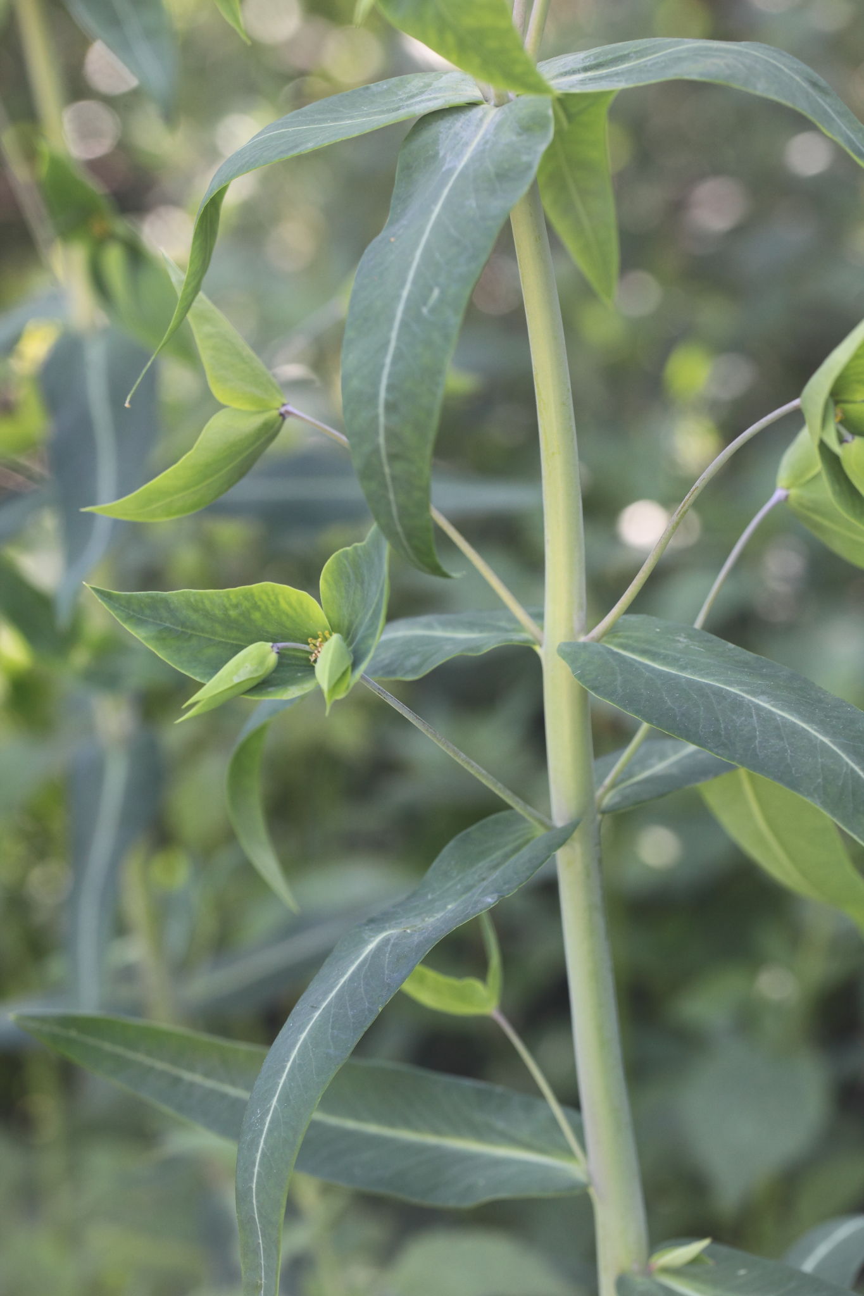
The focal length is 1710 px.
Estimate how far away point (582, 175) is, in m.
0.29
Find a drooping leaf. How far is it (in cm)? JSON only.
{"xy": [347, 1119], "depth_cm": 31.2}
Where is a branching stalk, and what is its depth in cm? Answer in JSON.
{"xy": [683, 514], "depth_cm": 26.2}
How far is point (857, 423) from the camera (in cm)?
25.2
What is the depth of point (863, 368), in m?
0.24
